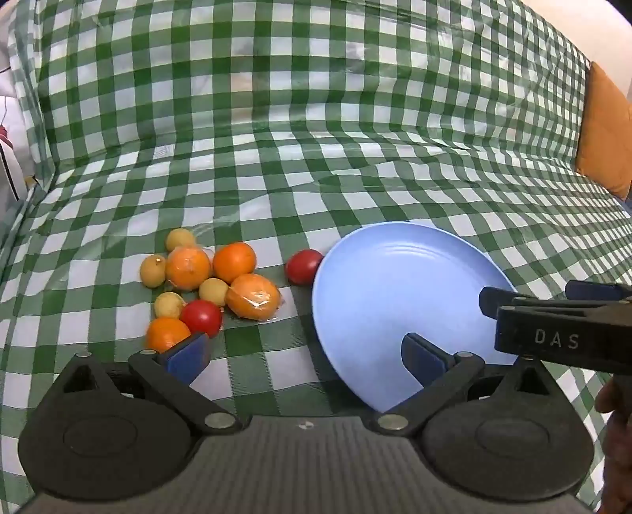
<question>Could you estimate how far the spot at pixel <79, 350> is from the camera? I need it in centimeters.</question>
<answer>Close to 17.6 cm.</answer>
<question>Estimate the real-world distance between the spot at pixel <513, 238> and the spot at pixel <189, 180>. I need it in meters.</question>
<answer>Somewhere around 0.432 m.</answer>
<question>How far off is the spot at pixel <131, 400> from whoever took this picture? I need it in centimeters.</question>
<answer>5.9 cm or so.</answer>
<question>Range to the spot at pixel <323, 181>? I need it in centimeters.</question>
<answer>About 34.2 cm.</answer>
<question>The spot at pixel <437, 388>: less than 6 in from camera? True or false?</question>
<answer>true</answer>
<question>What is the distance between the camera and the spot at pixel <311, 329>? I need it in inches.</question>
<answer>The spot at pixel <311, 329> sits about 8.8 in away.</answer>
